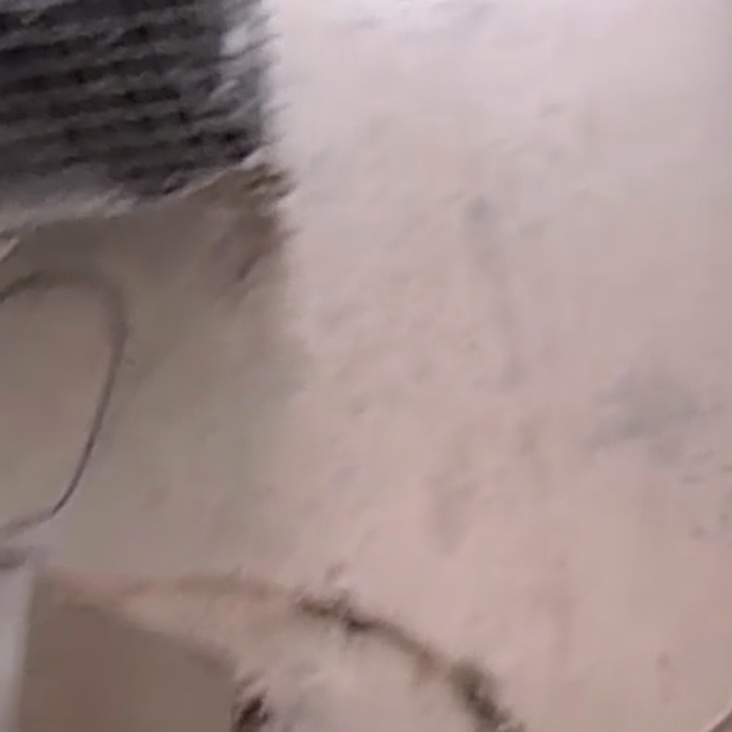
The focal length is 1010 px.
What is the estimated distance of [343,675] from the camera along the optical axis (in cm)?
139.1

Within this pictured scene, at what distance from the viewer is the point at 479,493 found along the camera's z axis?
145.0 cm

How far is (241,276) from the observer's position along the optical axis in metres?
1.730

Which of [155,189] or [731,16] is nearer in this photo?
[155,189]

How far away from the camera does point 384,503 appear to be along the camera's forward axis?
4.820 feet

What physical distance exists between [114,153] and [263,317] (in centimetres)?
36.9

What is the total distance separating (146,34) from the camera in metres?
1.290

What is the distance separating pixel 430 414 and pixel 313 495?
207 mm

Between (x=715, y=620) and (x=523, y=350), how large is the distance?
0.490 m

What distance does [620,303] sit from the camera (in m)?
1.590

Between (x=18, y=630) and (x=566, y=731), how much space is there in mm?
831

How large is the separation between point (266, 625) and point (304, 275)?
571 mm

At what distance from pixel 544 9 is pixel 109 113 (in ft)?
2.955

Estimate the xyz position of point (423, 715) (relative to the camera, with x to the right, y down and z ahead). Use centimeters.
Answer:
(8.2, 46.7, 136.0)

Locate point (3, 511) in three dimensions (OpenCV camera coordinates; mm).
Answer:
(-513, 207, 1529)

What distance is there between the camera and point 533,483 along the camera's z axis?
1.447 metres

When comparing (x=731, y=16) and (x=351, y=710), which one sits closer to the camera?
(x=351, y=710)

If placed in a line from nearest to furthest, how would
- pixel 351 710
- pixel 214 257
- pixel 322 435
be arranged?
pixel 351 710 < pixel 322 435 < pixel 214 257

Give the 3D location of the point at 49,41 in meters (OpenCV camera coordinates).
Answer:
(-0.395, -0.413, 1.327)

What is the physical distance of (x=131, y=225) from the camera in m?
1.702

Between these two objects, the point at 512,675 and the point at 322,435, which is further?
the point at 322,435

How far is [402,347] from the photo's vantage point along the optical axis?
158.7cm

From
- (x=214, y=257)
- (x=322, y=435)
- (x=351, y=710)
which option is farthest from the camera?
(x=214, y=257)
